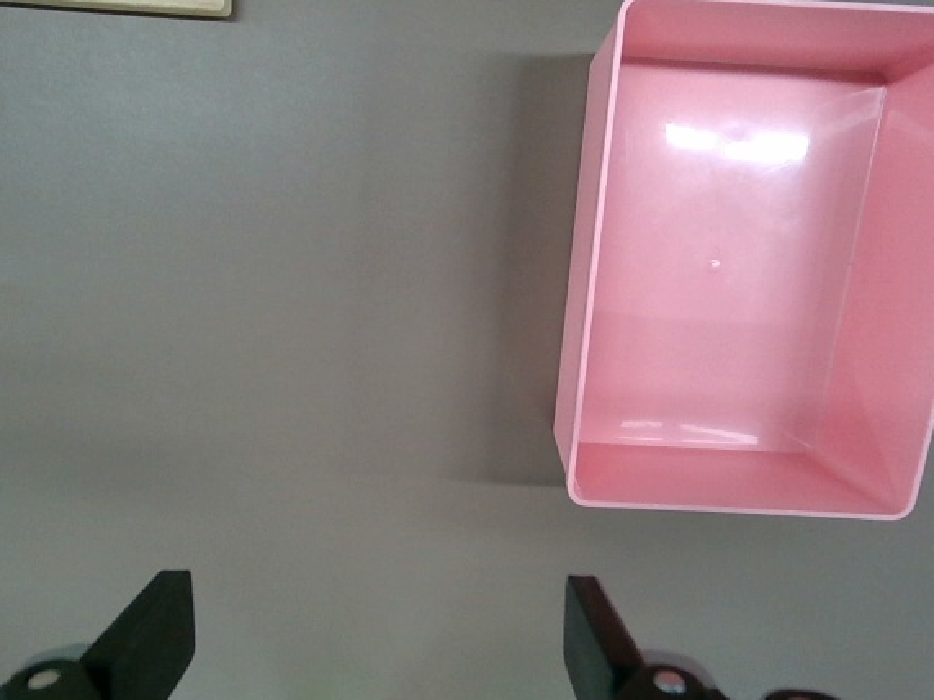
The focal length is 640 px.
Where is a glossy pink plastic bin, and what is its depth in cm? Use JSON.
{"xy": [756, 337], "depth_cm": 50.9}
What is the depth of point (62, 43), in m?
0.46
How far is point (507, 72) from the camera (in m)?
0.47
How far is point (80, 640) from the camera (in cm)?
56.9
